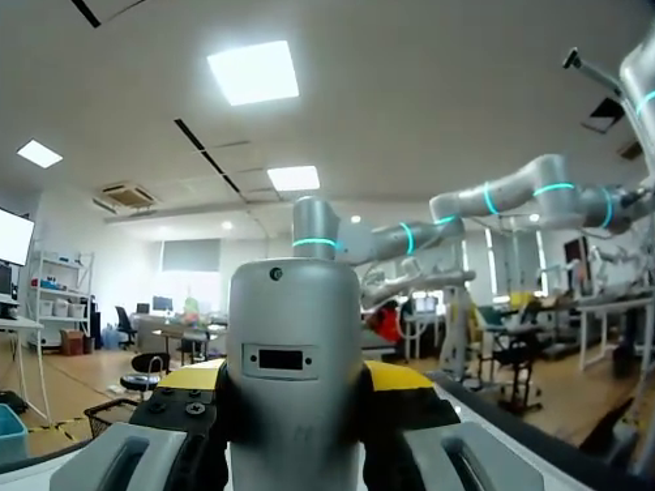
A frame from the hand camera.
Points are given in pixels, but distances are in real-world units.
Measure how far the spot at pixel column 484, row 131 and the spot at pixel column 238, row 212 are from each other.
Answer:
374 cm
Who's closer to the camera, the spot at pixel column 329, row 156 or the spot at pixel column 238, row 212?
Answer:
The spot at pixel column 329, row 156
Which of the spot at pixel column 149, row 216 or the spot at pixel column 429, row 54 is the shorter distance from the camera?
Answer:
The spot at pixel column 429, row 54
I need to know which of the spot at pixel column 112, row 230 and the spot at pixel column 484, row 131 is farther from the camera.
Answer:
The spot at pixel column 112, row 230
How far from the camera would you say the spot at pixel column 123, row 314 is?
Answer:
408 cm
